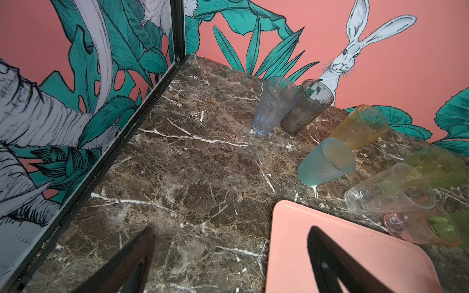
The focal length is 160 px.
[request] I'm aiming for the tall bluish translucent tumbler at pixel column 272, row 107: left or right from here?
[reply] right
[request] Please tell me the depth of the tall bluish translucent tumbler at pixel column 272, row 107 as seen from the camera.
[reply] 383 millimetres
